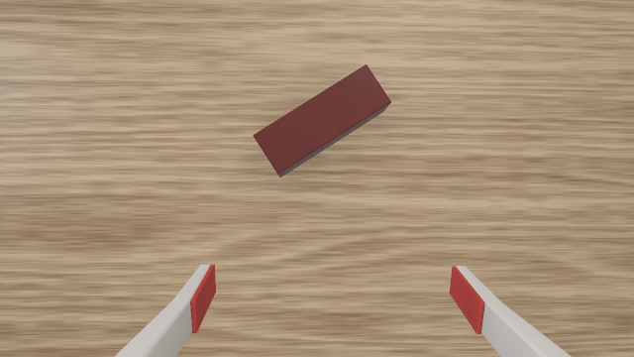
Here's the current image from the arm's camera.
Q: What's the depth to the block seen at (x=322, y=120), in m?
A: Roughly 0.317 m from the viewpoint.
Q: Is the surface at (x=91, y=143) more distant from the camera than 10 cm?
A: Yes
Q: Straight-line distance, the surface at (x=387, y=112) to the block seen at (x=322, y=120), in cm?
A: 7.4 cm or so.
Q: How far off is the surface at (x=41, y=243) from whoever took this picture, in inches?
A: Depth: 13.2 in.
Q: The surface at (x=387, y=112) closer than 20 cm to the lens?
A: No
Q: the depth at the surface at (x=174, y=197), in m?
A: Approximately 0.343 m.
